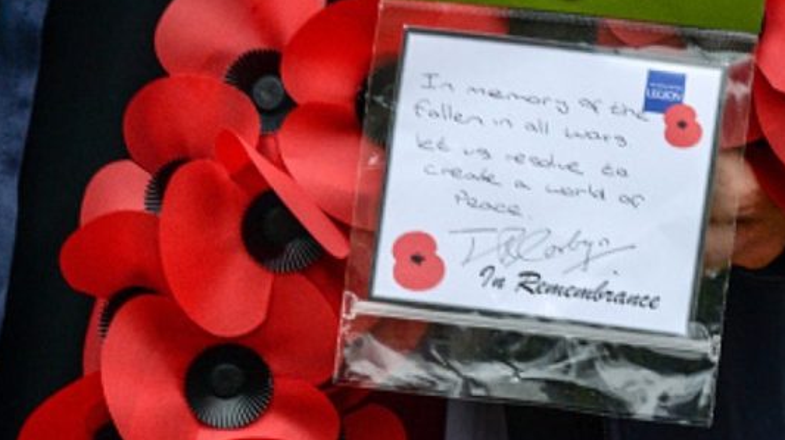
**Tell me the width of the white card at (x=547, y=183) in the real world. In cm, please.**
11.1 centimetres

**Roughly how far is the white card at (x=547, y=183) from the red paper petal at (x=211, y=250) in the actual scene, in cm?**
12.3 centimetres

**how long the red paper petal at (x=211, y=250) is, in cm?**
6.2 centimetres

